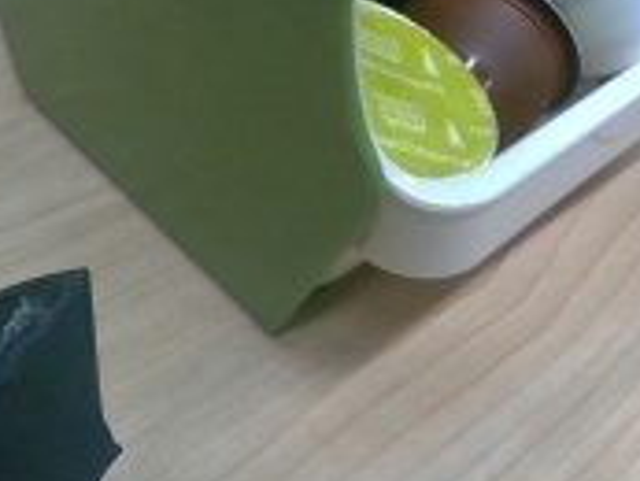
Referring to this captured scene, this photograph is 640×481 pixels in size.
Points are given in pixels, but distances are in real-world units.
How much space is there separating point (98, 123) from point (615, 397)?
0.140m

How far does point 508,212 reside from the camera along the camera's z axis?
142 mm

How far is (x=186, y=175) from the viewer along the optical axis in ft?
0.577

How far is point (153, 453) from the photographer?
165 millimetres

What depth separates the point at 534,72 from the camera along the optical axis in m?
0.185

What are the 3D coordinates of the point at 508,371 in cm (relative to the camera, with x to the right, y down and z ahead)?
(4.3, 3.0, 18.0)

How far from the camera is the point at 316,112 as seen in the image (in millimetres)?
124

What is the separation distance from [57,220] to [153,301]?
0.126ft

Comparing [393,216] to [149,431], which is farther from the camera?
[149,431]

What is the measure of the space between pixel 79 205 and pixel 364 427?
0.097m

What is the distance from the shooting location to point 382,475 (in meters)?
0.162

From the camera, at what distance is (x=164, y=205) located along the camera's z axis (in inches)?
7.67

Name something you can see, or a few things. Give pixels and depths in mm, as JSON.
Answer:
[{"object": "box", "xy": [183, 57], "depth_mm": 149}, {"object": "pale wooden table", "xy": [586, 464], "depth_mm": 165}, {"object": "yellow-green printed foil lid", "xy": [423, 90], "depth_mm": 167}, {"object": "brown plastic coffee capsules", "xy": [516, 27], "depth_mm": 183}]

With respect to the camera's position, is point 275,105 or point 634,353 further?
point 634,353

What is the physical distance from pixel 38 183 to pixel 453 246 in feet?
0.419

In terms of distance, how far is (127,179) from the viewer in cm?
20.6

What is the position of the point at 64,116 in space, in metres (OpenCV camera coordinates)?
(-0.068, -0.033, 0.219)

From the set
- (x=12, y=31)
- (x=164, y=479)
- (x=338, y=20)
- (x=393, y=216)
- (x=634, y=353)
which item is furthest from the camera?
(x=12, y=31)
